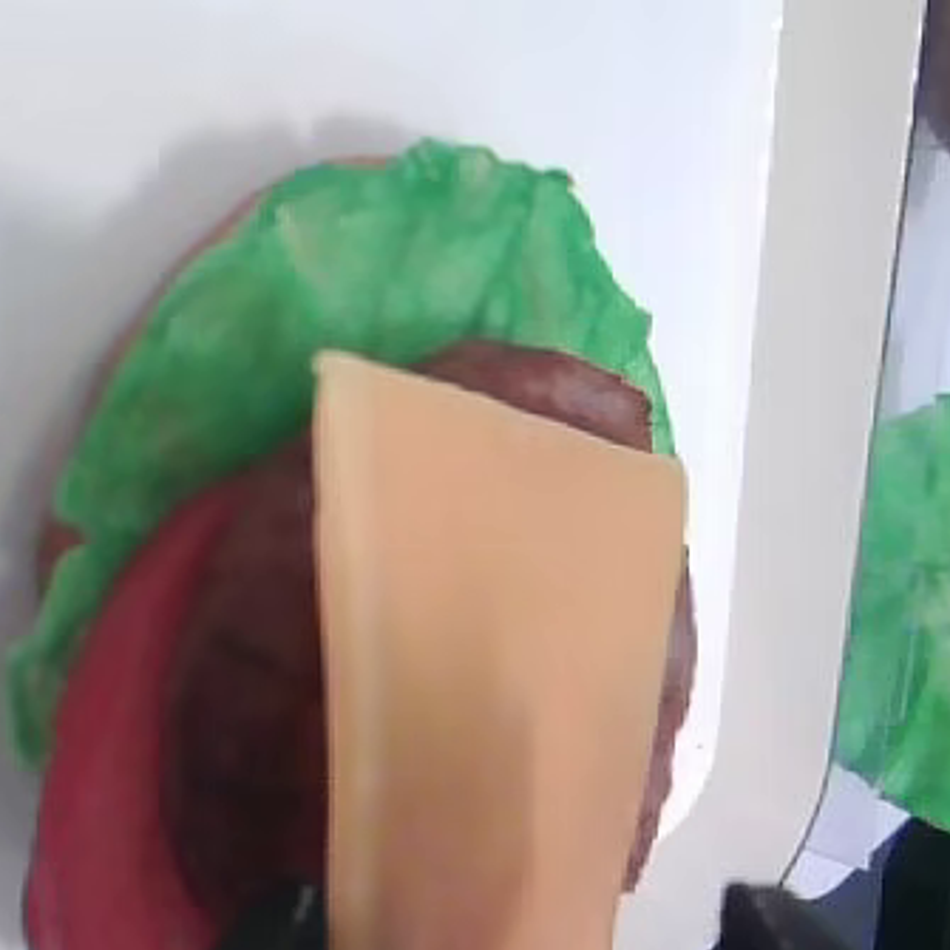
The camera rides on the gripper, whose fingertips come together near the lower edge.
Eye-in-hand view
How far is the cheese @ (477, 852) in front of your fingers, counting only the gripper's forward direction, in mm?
14
